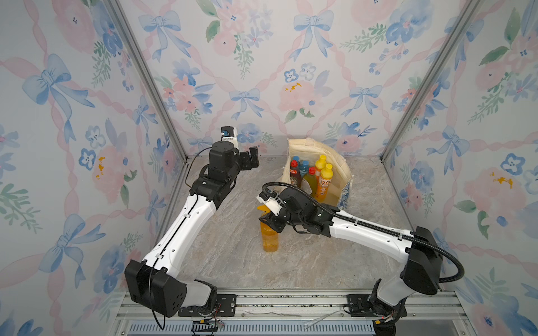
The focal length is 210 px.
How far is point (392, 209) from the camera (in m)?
1.021
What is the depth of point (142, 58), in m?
0.834
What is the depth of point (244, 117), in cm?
107.5
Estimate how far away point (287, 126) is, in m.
1.117
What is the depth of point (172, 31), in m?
0.783
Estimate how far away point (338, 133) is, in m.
1.157
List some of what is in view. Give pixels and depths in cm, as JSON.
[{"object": "blue bottle at back", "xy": [303, 168], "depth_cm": 100.7}]
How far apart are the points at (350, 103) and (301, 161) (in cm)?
36.7
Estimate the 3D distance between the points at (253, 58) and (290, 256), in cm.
83.6
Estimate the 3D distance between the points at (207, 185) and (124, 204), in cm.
44.3
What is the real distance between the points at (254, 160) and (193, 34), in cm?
55.6
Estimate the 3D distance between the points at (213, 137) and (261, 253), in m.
0.681
